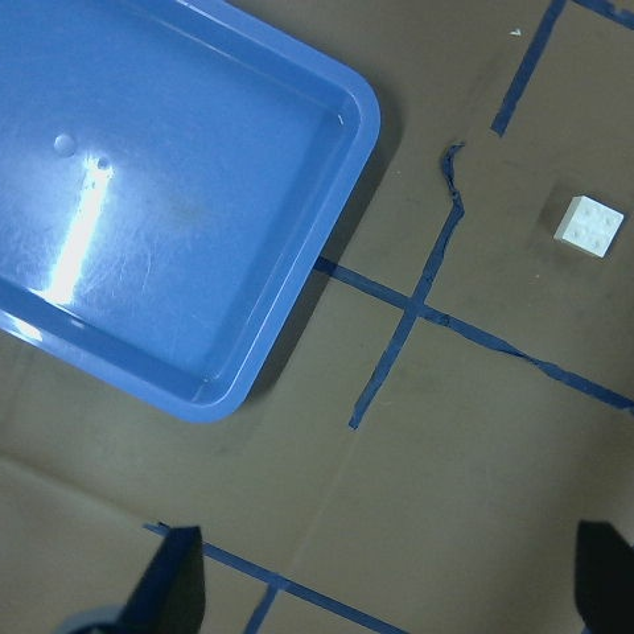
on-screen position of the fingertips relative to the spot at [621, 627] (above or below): above
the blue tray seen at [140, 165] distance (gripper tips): 358 millimetres
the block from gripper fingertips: 326 millimetres
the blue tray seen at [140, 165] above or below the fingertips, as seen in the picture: above
